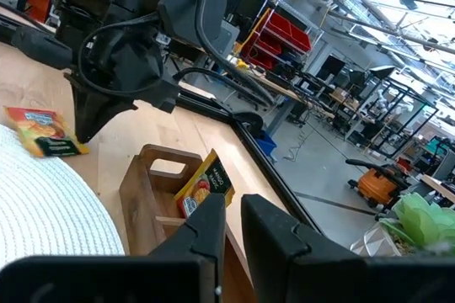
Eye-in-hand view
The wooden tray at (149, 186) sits 15.2 cm from the gripper's fingertips.
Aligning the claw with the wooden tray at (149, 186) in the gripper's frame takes 6.3 cm to the left and 6.0 cm down.
